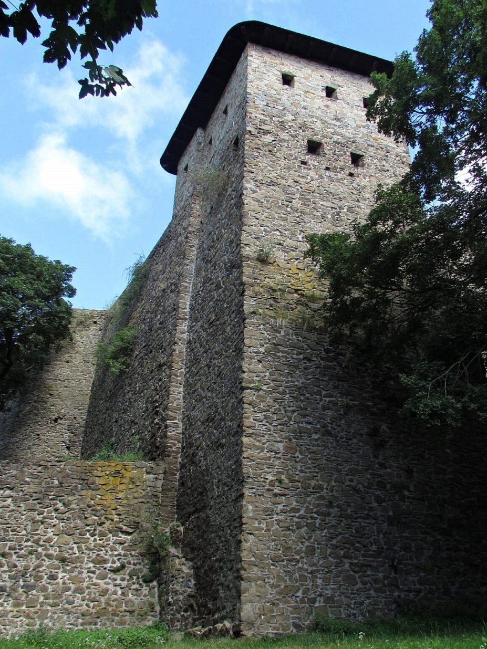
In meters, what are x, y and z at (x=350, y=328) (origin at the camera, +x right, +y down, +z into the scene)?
(1.98, 0.08, 10.20)

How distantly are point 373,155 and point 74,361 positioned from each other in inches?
521

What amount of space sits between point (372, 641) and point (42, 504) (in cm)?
623

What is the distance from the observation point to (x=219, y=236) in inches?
494

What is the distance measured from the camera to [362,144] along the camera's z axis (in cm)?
1430

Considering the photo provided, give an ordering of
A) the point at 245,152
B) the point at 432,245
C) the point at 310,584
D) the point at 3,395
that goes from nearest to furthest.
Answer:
the point at 310,584
the point at 432,245
the point at 245,152
the point at 3,395

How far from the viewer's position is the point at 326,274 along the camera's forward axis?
10.1 meters

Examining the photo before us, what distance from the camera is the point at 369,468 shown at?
9095 mm

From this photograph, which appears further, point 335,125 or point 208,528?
point 335,125

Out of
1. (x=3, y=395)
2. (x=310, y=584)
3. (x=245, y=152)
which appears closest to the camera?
(x=310, y=584)

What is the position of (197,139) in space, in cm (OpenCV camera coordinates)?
(-142, -579, 1751)

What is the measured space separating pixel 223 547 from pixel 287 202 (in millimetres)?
7160

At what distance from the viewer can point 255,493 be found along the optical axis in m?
8.19

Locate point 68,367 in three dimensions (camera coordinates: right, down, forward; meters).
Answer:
(-6.55, 1.63, 20.93)

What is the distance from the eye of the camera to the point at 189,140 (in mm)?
18660

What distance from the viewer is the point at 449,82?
9.05 metres

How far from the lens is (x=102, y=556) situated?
9.78 metres

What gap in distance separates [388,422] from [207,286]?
16.4 ft

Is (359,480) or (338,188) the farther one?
(338,188)

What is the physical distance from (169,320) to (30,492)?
5108 millimetres

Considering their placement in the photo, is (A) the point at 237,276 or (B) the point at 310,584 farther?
(A) the point at 237,276

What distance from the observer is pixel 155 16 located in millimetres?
4147

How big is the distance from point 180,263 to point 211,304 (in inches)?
112
